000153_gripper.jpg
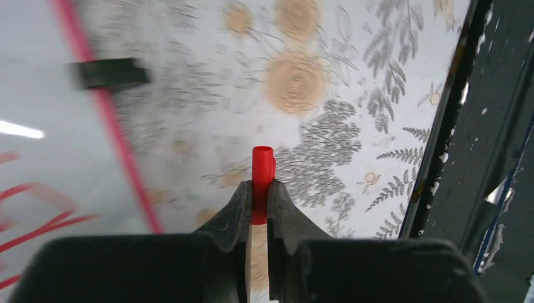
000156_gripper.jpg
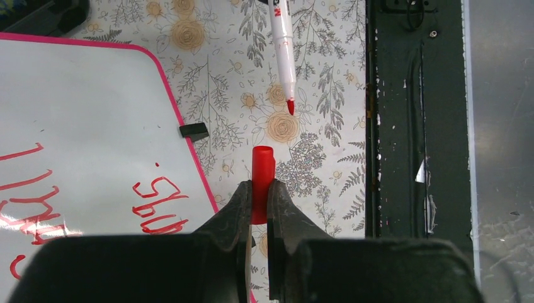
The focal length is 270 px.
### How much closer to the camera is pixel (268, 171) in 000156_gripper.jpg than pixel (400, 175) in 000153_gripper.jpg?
7.0 centimeters

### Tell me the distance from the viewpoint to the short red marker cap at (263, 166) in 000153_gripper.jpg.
13.6 centimeters

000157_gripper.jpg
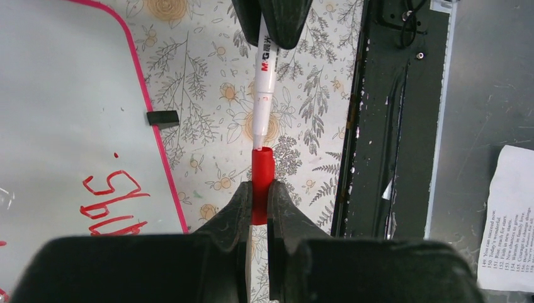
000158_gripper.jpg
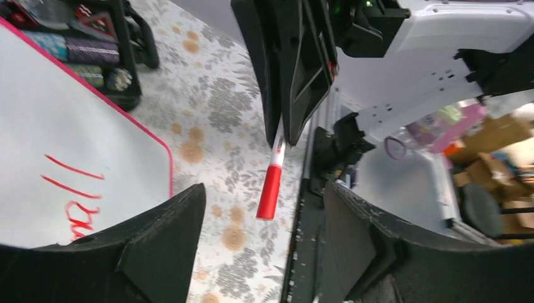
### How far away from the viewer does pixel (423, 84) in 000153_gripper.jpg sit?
19.2 centimeters

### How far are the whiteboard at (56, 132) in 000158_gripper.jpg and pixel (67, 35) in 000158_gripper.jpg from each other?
27.0 centimeters

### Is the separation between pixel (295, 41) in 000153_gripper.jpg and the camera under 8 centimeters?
no

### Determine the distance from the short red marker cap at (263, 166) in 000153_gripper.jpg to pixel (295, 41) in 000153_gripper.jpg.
9.2 centimeters

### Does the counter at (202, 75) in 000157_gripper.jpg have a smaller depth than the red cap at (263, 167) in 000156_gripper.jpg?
no

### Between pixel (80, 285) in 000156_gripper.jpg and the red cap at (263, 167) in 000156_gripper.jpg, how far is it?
10.9 centimeters

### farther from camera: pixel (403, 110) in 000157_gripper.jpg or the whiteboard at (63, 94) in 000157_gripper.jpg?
pixel (403, 110) in 000157_gripper.jpg

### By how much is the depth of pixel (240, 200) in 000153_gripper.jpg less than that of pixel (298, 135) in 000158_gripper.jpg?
11.7 centimeters

